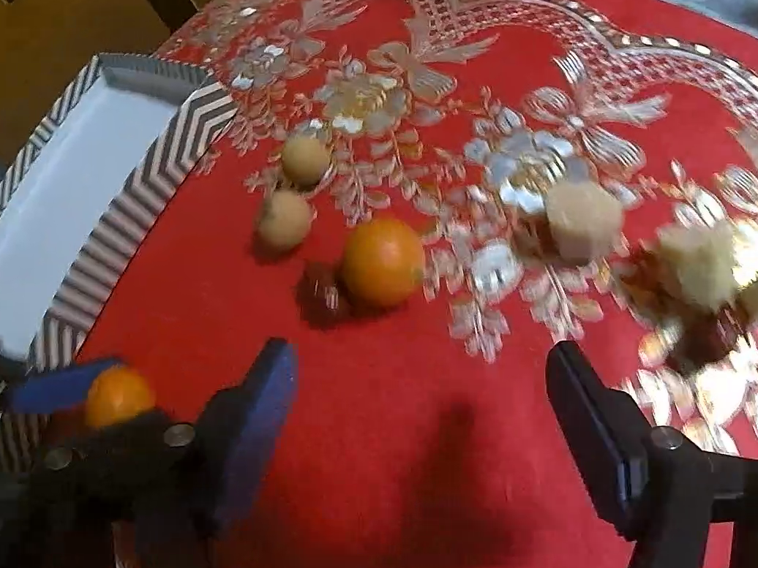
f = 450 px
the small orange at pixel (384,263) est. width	1.2 inches
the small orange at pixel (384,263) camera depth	6.5 inches
